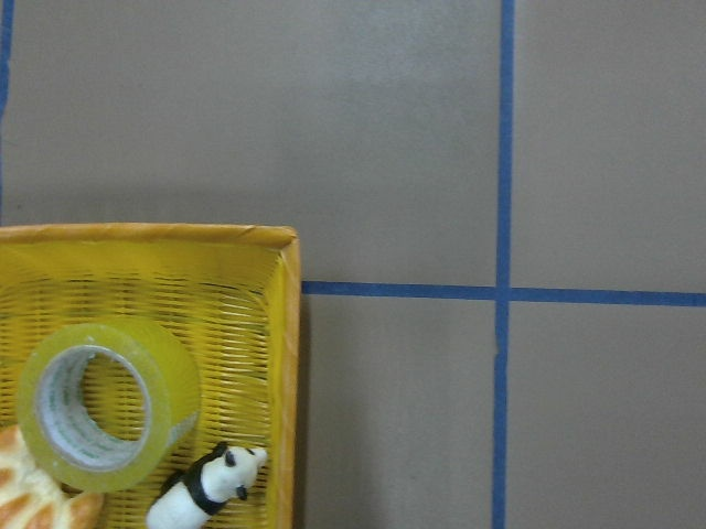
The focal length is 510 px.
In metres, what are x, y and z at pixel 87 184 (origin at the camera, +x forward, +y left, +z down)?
(0.406, 0.212, -0.062)

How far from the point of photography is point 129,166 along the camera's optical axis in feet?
1.325

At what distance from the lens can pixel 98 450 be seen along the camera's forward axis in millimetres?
362

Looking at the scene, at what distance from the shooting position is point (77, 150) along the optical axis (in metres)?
0.407

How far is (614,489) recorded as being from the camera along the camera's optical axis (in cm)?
37.1

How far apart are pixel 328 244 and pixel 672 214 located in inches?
10.10

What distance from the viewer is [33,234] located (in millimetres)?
335

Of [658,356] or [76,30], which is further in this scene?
[76,30]

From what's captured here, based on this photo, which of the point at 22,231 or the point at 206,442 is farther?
the point at 206,442

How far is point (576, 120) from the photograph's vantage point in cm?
38.2

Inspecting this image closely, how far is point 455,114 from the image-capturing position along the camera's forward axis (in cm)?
38.9

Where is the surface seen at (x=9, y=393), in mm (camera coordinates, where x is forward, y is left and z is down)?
(400, 272, 103)

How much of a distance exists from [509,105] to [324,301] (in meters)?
0.204

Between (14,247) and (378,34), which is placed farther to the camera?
(378,34)

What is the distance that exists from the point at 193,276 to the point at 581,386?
299 mm

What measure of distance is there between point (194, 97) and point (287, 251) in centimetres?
16.9

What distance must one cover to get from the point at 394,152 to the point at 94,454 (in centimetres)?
30.7

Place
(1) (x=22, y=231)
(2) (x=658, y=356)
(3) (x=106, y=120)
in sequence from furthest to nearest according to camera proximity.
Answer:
(3) (x=106, y=120), (2) (x=658, y=356), (1) (x=22, y=231)

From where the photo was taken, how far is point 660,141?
37.8 centimetres

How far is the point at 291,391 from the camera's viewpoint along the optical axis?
0.320m

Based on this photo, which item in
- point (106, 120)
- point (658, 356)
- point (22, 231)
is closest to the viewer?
point (22, 231)

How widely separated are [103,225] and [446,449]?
288 millimetres

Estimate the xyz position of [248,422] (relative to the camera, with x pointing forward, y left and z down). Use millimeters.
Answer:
(381, 79, 120)
